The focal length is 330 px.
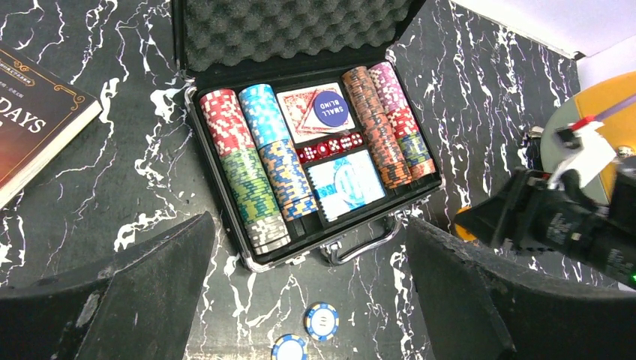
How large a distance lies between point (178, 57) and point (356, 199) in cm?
24.5

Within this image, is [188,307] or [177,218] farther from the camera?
[177,218]

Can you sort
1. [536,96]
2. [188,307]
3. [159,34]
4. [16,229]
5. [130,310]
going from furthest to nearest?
[536,96] → [159,34] → [16,229] → [188,307] → [130,310]

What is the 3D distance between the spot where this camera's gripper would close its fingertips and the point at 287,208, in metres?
0.20

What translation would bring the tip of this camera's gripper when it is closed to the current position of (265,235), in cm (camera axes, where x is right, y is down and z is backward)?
(-4.4, 3.5, -17.3)

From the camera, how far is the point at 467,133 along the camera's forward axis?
548 millimetres

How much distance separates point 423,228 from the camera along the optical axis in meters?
0.13

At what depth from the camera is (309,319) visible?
0.36 m

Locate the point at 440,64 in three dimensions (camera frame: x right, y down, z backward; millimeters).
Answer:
(223, -206, -561)

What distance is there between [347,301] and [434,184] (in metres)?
0.19

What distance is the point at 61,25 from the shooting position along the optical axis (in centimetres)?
33.2

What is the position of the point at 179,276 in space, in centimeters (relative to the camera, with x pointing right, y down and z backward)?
(-4.6, 3.2, -11.3)

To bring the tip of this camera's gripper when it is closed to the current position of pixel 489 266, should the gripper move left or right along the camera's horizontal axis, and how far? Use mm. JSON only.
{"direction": "right", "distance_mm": 50}

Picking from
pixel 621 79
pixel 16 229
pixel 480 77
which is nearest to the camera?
pixel 16 229

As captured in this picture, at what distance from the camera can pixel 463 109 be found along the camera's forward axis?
0.56 m

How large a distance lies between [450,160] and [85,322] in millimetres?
527

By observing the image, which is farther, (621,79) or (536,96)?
(536,96)

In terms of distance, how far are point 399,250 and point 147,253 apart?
387mm

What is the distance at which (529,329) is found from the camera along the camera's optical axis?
0.210 feet

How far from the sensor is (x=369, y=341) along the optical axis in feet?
1.28

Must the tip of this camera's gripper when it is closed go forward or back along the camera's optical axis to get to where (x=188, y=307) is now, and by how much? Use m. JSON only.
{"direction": "back", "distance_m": 0.029}

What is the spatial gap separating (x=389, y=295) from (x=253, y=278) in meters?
0.18

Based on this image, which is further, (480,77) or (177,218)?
(480,77)

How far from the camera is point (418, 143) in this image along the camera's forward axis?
0.43 metres

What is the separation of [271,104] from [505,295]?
1.044 feet

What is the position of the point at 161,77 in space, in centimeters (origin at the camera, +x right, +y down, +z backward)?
(-16.9, -11.8, -36.2)

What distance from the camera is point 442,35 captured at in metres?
0.58
